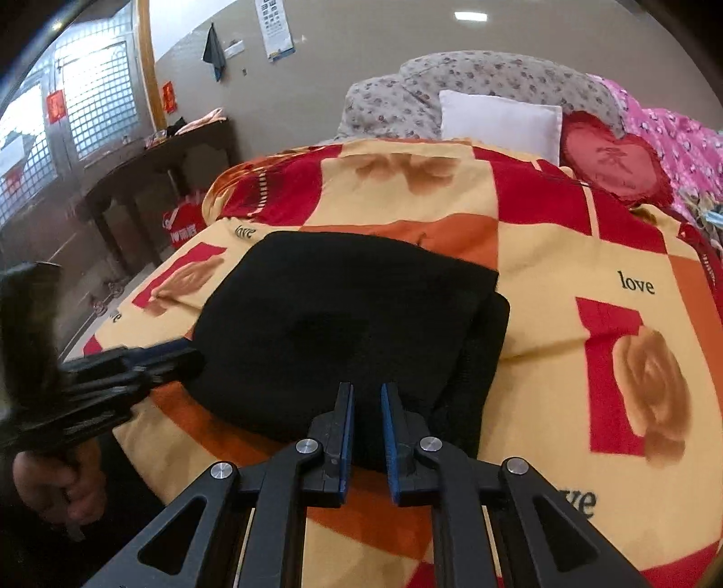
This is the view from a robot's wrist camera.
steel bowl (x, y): No steel bowl in view
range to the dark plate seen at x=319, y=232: Not visible
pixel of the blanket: x=565, y=253
